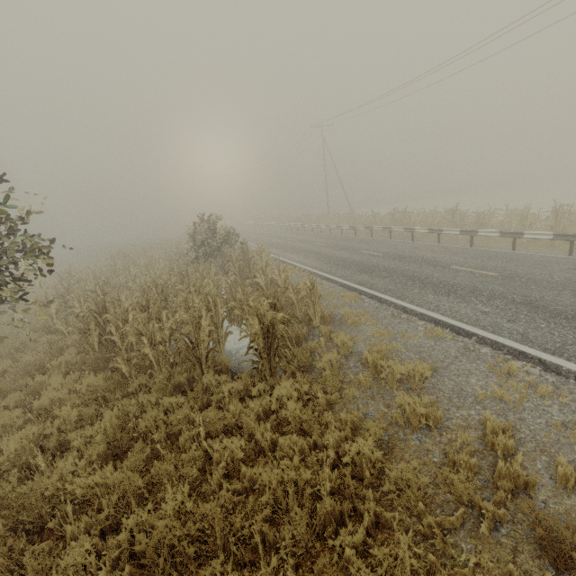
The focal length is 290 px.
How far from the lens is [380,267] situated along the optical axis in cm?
1251

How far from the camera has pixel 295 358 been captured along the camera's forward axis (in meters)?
6.56

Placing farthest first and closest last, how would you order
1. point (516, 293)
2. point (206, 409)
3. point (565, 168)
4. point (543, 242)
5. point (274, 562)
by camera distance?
1. point (565, 168)
2. point (543, 242)
3. point (516, 293)
4. point (206, 409)
5. point (274, 562)

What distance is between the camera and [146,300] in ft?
26.0

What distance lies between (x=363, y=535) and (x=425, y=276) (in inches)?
353

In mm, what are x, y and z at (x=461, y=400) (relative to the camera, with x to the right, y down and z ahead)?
(2890, 1884, 4805)

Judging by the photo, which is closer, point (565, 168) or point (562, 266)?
point (562, 266)

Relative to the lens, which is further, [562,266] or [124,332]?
[562,266]

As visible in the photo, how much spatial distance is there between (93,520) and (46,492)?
0.87m

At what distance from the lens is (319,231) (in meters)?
30.5

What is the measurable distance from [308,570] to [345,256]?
13918mm

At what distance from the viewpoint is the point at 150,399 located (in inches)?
229

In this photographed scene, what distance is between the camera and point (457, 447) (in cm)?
393

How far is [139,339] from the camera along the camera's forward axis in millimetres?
6793

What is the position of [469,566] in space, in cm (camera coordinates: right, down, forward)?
(172, 265, 274)

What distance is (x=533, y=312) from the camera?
6.80 metres

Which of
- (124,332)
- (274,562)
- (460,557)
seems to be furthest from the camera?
(124,332)

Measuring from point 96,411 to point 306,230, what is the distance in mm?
29154

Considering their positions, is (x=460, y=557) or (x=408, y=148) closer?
(x=460, y=557)

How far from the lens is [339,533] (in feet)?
10.2

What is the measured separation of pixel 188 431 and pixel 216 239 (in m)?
11.8

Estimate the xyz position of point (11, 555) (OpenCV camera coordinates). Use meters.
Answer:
(-3.52, 3.40, 3.66)
